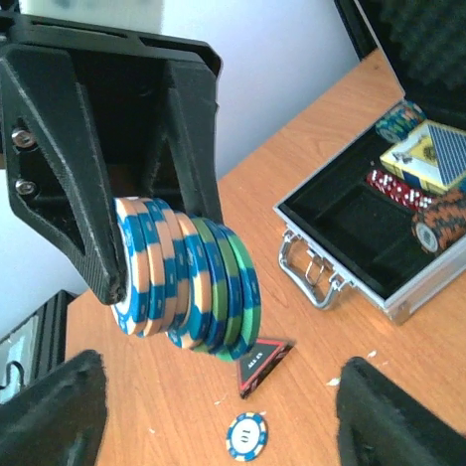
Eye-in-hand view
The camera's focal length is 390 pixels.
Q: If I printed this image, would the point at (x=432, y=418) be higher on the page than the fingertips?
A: No.
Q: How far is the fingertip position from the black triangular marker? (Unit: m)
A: 0.29 m from the fingertips.
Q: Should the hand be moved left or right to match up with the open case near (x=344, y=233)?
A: Confirmed: right.
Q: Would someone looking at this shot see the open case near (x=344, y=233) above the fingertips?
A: Yes.
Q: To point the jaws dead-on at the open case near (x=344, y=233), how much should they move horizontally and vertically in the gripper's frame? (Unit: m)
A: The gripper should go 0.13 m right and 0.12 m down.
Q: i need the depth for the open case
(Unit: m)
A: 0.41 m from the camera.
